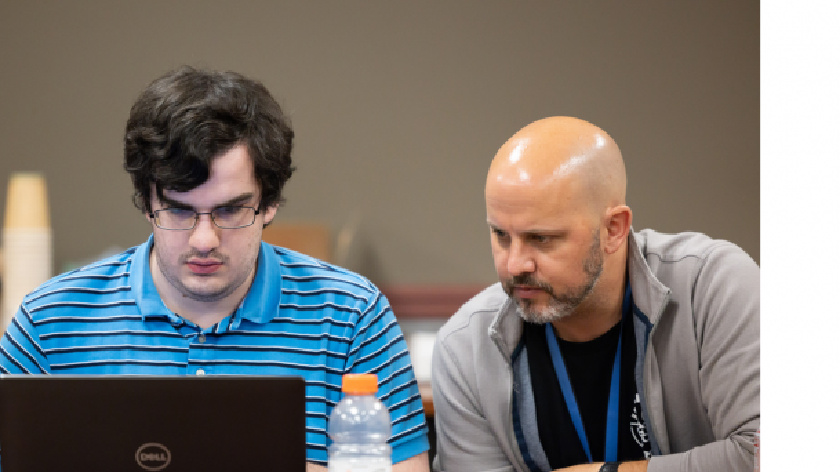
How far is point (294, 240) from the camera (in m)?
6.581
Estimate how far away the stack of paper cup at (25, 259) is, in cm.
644.5
